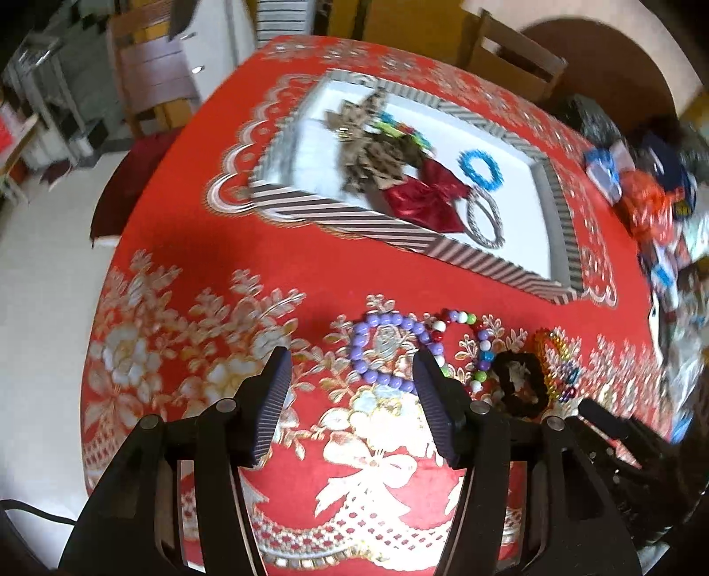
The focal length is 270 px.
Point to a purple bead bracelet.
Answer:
(367,367)

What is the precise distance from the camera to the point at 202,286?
0.608 ft

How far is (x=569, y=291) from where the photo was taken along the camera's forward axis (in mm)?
202

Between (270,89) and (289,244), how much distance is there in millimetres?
254

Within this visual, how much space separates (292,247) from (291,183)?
0.166ft

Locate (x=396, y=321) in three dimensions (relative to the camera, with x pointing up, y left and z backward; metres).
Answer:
(-0.023, -0.033, -0.196)

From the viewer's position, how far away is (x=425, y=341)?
19.3 centimetres

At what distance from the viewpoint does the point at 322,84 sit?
261 millimetres

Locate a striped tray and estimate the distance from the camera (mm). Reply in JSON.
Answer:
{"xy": [399, 231], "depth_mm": 199}

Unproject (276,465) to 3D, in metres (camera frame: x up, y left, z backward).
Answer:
(-0.119, 0.051, -0.152)

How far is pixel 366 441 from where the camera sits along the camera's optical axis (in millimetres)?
168

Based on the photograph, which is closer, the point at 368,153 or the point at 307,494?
the point at 307,494

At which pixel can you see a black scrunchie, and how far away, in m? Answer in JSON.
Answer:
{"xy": [521, 401], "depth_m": 0.184}

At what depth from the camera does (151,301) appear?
6.82 inches

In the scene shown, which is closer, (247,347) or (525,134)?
(247,347)

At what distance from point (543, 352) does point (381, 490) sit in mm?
193

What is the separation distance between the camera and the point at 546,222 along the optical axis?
0.907 feet

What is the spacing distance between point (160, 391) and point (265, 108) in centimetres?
31.6

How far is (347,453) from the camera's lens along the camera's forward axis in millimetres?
163

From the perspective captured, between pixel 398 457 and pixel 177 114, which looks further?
pixel 177 114
